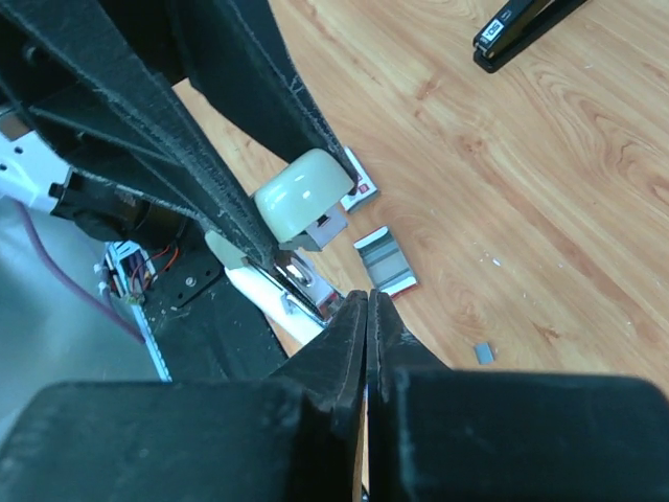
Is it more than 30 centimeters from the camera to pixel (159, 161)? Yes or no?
No.
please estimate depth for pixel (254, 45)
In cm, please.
Pixel (254, 45) sits about 12.2 centimeters away.
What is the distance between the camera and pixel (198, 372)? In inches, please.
It's about 18.4 inches away.
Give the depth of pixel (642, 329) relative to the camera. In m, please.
Depth: 0.338 meters.
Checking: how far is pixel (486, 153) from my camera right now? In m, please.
Depth: 0.433 meters.
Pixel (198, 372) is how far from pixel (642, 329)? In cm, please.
Roughly 40.9 centimeters.
